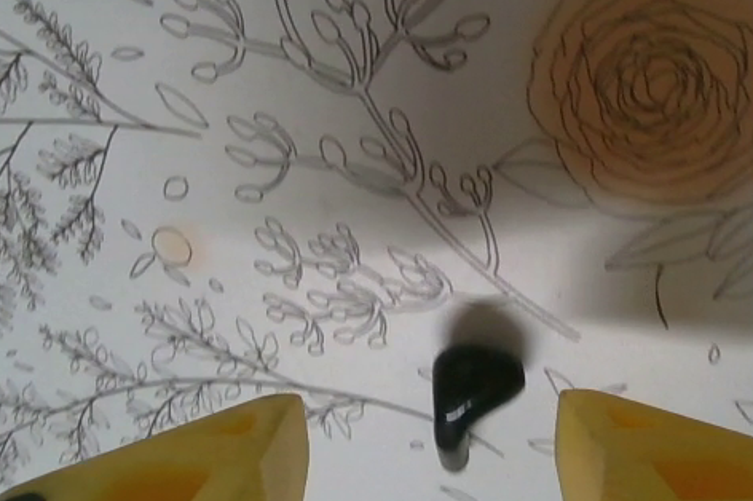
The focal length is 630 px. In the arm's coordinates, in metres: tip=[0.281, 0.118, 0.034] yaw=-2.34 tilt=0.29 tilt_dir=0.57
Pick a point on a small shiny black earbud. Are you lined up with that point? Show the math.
Small shiny black earbud: pixel (477, 378)
Going straight down, the gripper lands at: (466, 330)
Error right in the image: about 0.003 m
Error up in the image: about -0.006 m
Image right, in the arm's axes = (cos(yaw), sin(yaw)) = (cos(-2.34), sin(-2.34)) = (-0.696, -0.718)
Image up, in the arm's axes = (-sin(yaw), cos(yaw)) = (0.718, -0.696)
Move = error right * image right + error up * image up = 0.003 * (-0.696, -0.718) + (-0.006) * (0.718, -0.696) = (-0.006, 0.002) m
Goal = tip + move = (0.281, 0.118) + (-0.006, 0.002) = (0.275, 0.120) m
Length of the move = sqrt((-0.006)^2 + 0.002^2) = 0.006 m
Lined up (within 0.02 m)? 0.006 < 0.02, so yes
